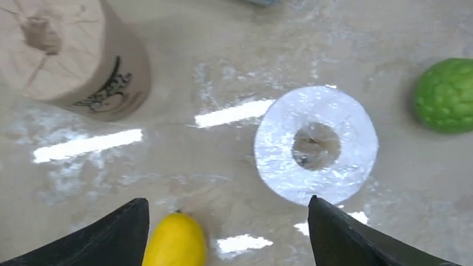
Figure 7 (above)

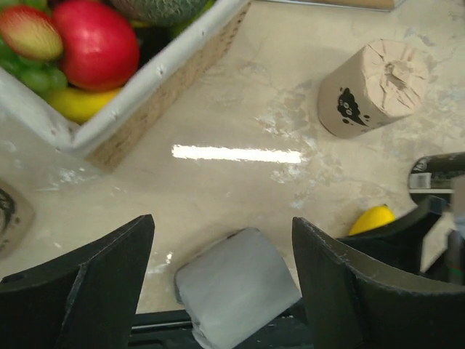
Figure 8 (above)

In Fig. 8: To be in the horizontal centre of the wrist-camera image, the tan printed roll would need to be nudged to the left.
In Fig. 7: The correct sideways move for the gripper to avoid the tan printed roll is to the right.
